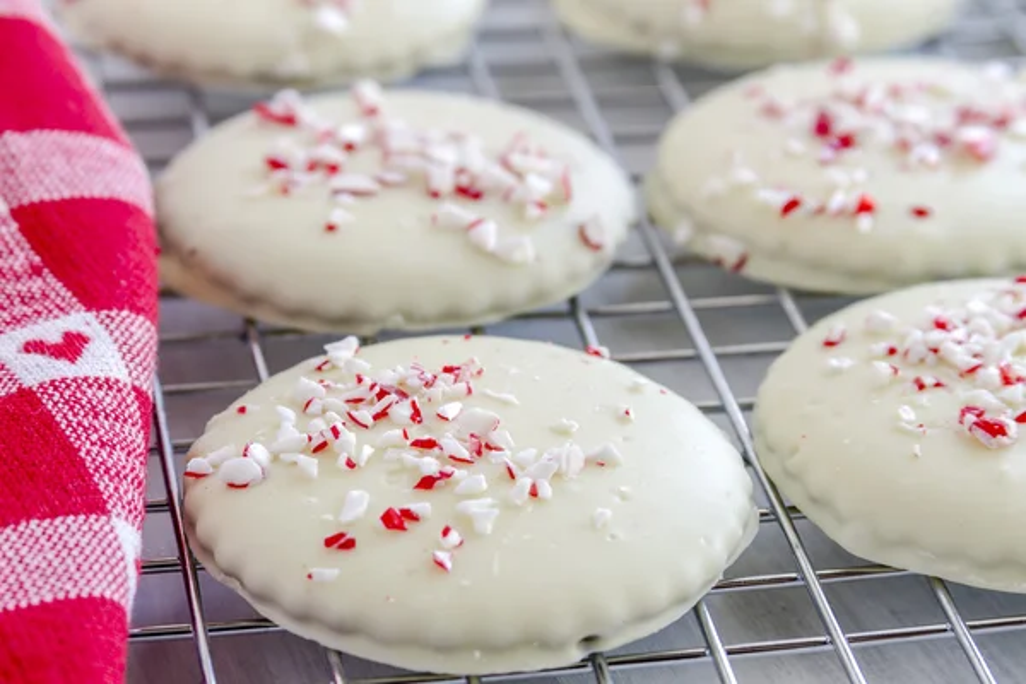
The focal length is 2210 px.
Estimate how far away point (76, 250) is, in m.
0.23
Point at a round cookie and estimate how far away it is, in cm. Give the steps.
Position in the image: (467, 505)
Edges: (185, 495), (754, 510)
Size in pixels = sqrt((754 - 185)^2 + (510 - 495)^2) = 569 px
Physical size: about 5.5 cm
Distance = focal length * physical size / size in pixels = 2210 * 5.5 / 569 = 21.4 cm
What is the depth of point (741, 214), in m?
0.27
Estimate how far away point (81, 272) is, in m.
0.23
